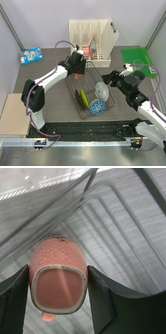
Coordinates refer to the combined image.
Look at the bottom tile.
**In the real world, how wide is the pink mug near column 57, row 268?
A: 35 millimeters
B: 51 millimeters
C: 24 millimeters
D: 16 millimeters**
B

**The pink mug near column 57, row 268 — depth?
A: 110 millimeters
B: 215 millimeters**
A

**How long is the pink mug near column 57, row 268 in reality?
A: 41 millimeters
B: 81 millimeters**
B

